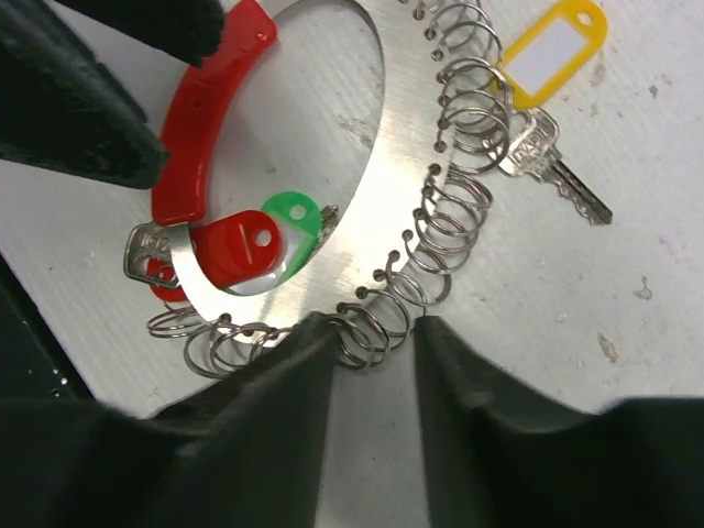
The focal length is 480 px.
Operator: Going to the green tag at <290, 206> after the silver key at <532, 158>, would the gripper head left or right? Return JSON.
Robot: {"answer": "left"}
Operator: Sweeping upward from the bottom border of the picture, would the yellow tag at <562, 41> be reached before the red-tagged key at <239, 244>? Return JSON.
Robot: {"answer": "no"}
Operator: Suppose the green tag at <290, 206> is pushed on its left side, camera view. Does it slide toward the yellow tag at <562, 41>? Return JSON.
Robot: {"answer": "yes"}
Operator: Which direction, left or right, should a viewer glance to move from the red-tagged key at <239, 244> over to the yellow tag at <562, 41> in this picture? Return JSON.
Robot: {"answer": "right"}
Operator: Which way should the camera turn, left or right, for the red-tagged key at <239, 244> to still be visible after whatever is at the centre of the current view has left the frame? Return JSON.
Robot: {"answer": "left"}
